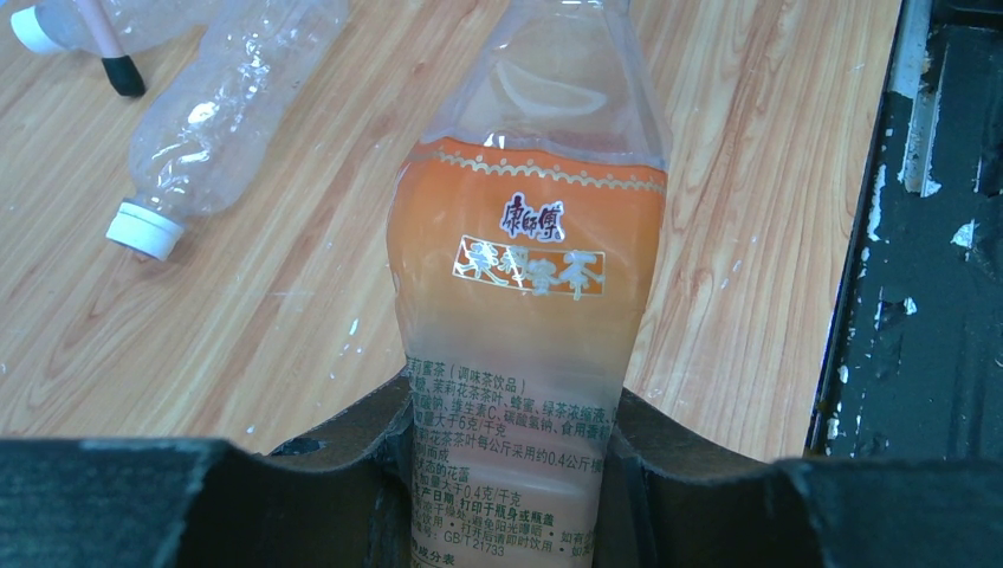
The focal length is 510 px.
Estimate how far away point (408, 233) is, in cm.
8.3
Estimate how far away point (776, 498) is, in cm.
3.6
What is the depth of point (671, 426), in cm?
8.8
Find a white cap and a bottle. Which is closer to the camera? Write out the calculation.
White cap: pixel (141, 230), depth ≈ 26.7 cm
Bottle: pixel (524, 224), depth ≈ 7.8 cm
Depths: 7.8 < 26.7
Answer: bottle
